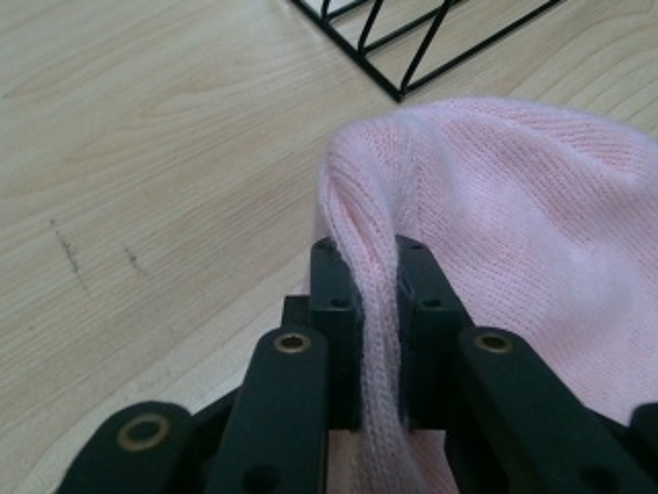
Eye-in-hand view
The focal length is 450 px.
In this photo, of point (221, 383) and point (184, 151), the one closer to the camera is point (221, 383).
Comparing point (323, 268) and the pink beanie seen at (545, 248), the smaller distance from the camera belongs to point (323, 268).
From the lens, point (142, 318) is about 172 millimeters away.
Along the camera's viewing axis, point (136, 239) is 185 millimeters out.
The camera is separated from point (373, 101) by 214 millimeters.
From where the picture was taken, point (624, 79) is about 219 millimeters away.
